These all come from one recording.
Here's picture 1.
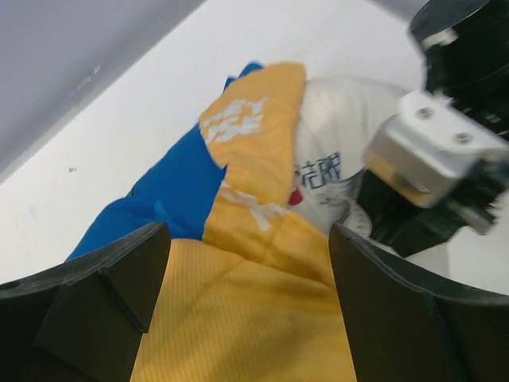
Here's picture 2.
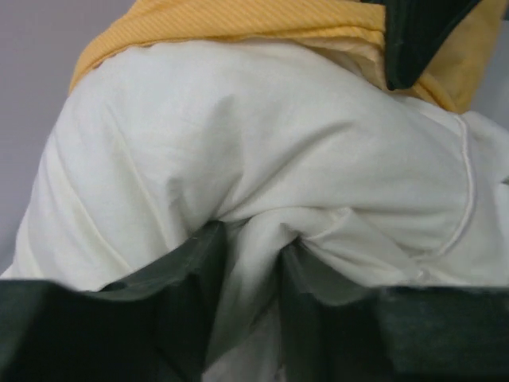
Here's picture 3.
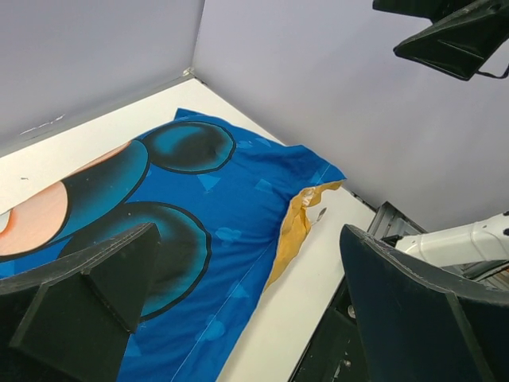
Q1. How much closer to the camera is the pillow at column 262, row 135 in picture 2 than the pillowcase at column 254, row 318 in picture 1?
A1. 5.2 centimeters.

